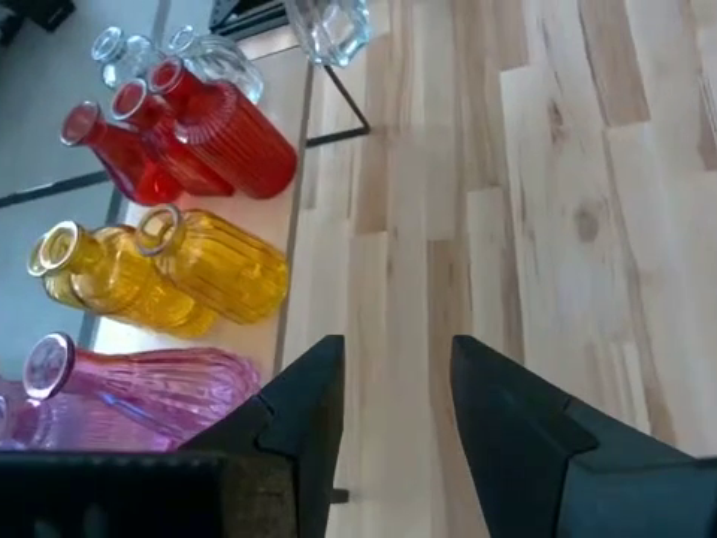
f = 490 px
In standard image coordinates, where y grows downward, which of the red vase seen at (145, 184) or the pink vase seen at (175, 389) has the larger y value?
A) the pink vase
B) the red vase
A
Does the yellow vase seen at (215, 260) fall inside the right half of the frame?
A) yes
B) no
B
